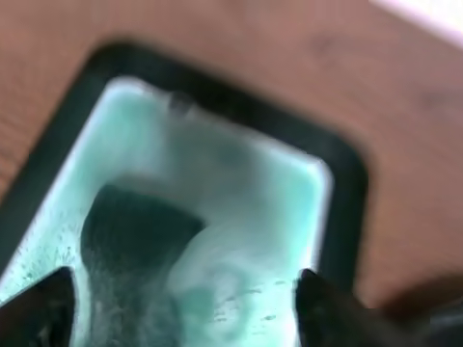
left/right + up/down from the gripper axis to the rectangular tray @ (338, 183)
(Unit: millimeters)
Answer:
Go 107mm right and 30mm down.
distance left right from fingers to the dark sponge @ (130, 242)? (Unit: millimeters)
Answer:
It's 33mm left.
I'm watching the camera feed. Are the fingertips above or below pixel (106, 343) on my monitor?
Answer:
The fingertips appear above pixel (106, 343) in the photo.
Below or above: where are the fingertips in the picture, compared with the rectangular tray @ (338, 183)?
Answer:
The fingertips appear below the rectangular tray @ (338, 183) in the picture.
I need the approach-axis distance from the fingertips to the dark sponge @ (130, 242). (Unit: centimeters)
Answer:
Looks like 8.2cm.
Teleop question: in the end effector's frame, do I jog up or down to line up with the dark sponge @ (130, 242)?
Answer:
It's down.
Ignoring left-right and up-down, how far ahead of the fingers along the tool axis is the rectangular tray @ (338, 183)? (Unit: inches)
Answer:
The rectangular tray @ (338, 183): 4.9in.
